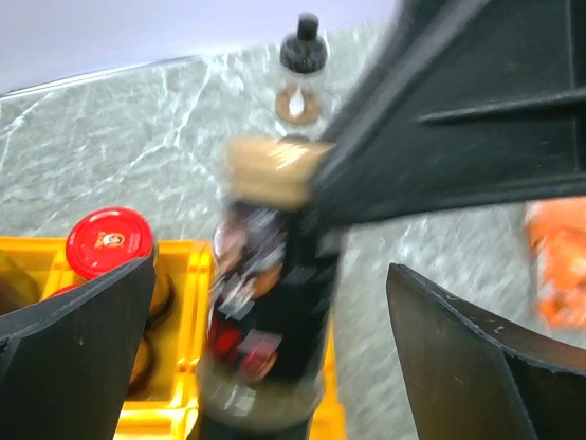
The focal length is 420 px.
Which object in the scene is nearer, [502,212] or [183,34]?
[502,212]

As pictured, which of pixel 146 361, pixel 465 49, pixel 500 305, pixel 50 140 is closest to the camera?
pixel 465 49

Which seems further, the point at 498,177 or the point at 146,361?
the point at 146,361

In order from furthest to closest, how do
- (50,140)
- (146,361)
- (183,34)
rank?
(183,34)
(50,140)
(146,361)

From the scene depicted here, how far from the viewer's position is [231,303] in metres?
0.111

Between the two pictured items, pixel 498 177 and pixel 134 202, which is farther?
pixel 134 202

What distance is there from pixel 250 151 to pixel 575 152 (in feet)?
0.277

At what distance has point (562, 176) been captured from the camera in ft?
0.352

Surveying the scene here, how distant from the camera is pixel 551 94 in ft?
0.339

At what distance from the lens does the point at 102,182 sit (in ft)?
1.681

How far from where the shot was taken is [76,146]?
1.764ft

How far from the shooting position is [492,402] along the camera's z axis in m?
0.074

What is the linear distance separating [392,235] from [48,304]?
1.478ft

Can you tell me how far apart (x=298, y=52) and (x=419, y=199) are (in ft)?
1.466

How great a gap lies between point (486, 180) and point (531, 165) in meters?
0.013

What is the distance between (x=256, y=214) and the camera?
0.106 meters

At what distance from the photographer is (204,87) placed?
0.616m

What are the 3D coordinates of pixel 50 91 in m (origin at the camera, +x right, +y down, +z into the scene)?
(-0.349, -0.185, 0.585)

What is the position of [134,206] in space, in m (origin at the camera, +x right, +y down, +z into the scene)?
(-0.192, -0.016, 0.498)

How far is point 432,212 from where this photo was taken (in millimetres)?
108

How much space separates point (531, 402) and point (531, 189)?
6.1cm

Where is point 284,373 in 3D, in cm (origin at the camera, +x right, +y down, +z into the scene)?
(-0.2, 4.2, 11.3)

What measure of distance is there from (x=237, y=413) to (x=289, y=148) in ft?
0.240
